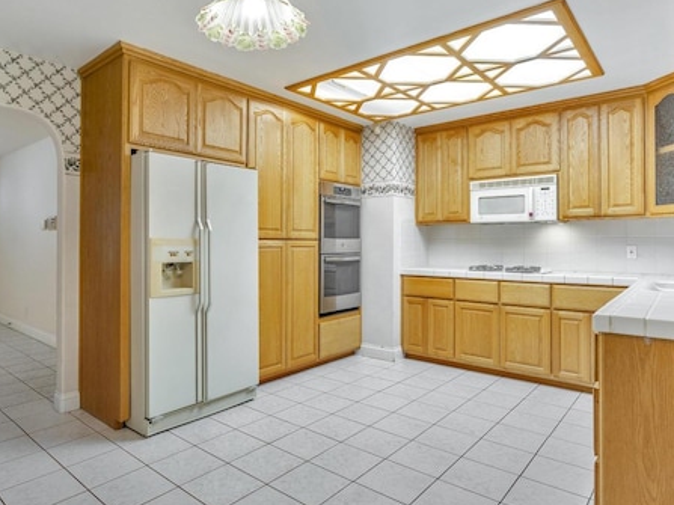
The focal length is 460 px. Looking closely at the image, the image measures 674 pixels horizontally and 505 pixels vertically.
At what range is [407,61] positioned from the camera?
3048mm

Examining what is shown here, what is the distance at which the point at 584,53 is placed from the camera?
9.48 ft

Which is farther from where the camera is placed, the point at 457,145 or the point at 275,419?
the point at 457,145

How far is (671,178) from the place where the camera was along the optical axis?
3519 millimetres

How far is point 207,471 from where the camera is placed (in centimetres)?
235

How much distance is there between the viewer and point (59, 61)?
2895mm

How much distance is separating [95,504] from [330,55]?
9.00 ft

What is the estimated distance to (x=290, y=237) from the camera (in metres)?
3.89

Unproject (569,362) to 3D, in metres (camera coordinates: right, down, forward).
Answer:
(1.81, 0.86, 3.81)

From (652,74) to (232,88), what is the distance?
298 centimetres

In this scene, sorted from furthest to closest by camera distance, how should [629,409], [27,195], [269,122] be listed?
[27,195] → [269,122] → [629,409]

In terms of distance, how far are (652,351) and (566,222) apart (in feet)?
9.57

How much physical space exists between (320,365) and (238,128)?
228cm

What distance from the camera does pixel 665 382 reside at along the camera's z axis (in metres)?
1.58

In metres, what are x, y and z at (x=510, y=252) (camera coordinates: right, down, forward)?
(1.67, -0.01, 4.60)

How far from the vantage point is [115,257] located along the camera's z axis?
2.77 m

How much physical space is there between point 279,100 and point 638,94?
279cm

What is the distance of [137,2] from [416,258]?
351 centimetres

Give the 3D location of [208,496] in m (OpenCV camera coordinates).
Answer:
(-0.60, 1.13, 2.13)

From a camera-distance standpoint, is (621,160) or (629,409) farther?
(621,160)

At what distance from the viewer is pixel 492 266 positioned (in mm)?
4634

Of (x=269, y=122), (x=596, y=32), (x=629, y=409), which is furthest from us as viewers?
(x=269, y=122)
